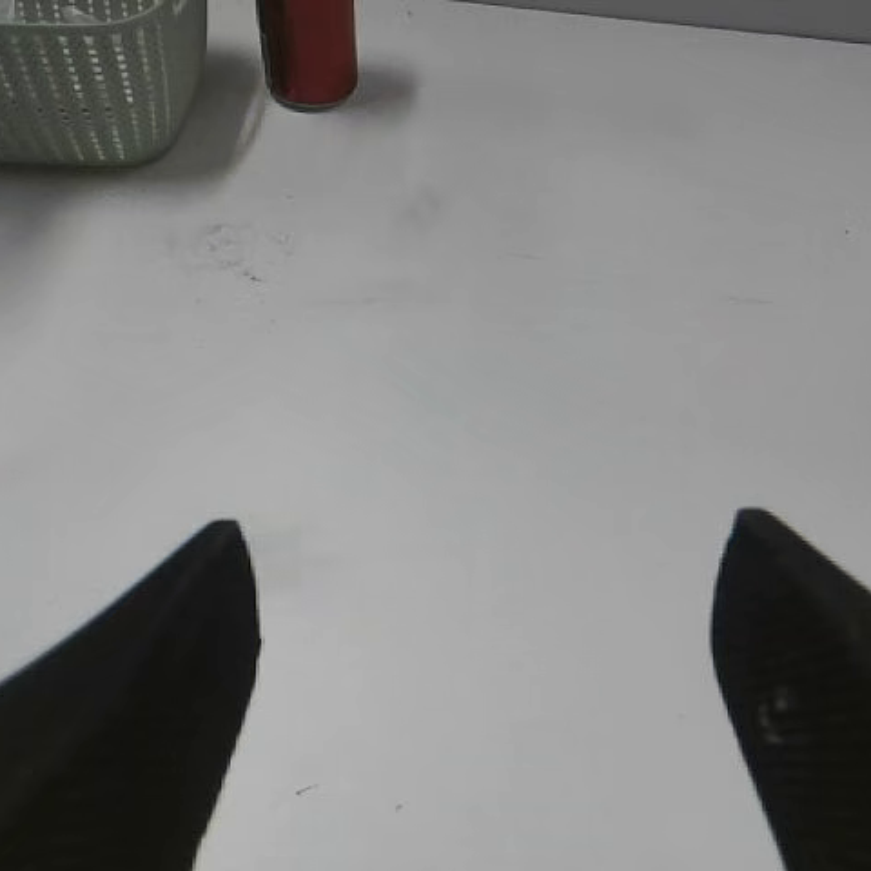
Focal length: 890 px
| shift to point the gripper at the basket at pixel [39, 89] | 21.0 cm to the left / 3.2 cm up |
| the basket observed depth | 43.0 cm |
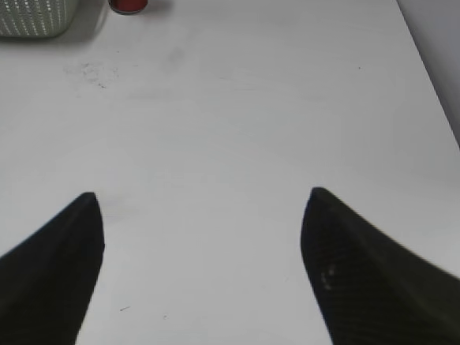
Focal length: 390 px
| shift to point the gripper at the basket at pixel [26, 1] | 18.9 cm to the left / 3.6 cm up |
| the basket observed depth | 42.7 cm |
